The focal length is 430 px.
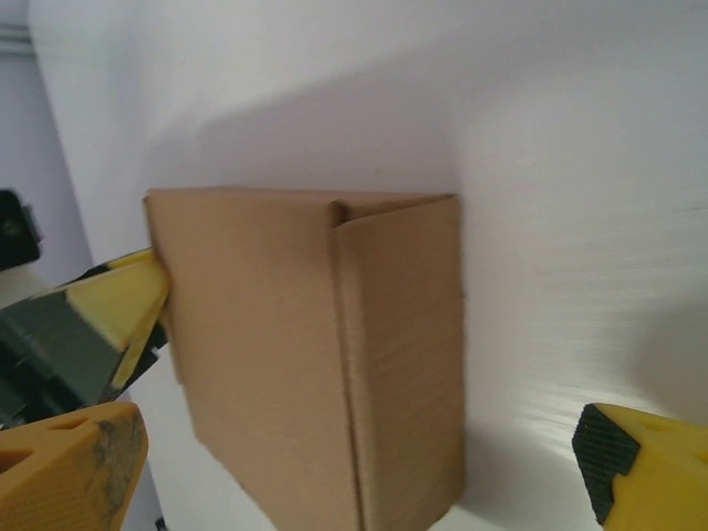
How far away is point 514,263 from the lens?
113 mm

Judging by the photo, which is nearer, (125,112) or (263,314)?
(263,314)

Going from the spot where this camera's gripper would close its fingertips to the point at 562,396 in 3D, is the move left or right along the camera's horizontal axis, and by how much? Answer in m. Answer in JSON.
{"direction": "right", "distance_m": 0.053}

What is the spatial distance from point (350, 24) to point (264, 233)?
0.07m

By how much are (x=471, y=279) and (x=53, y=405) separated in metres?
0.21

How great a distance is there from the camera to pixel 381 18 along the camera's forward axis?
0.13 meters

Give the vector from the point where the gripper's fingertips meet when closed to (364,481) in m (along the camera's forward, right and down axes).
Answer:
(0.023, 0.001, 0.023)

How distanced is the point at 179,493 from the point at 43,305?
1.316ft

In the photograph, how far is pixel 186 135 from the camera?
254mm

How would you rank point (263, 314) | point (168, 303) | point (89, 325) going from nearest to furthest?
point (263, 314) → point (89, 325) → point (168, 303)

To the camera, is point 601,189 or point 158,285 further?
point 158,285

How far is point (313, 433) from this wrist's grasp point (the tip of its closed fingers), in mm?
43

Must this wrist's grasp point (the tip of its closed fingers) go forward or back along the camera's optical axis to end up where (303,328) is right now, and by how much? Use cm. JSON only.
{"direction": "forward", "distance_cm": 2.9}

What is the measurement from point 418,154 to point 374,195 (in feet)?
0.06

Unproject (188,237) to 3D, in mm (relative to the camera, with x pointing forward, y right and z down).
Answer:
(184, -72, -12)

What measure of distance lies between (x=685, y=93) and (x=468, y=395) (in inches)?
3.77

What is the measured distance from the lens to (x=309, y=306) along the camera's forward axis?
0.12m

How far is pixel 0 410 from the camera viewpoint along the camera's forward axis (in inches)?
8.03

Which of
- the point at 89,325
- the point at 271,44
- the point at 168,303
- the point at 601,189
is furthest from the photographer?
the point at 168,303

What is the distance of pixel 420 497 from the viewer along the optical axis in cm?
13.0

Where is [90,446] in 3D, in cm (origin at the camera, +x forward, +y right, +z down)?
(7.8, -4.8, 3.3)

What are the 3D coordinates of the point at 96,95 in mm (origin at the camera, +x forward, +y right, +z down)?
(383, -233, -152)

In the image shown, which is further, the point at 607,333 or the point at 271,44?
the point at 271,44

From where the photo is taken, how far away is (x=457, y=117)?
0.12m

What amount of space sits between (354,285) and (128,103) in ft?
0.99

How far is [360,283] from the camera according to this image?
0.336 ft

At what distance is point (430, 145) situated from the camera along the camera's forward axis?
0.410ft
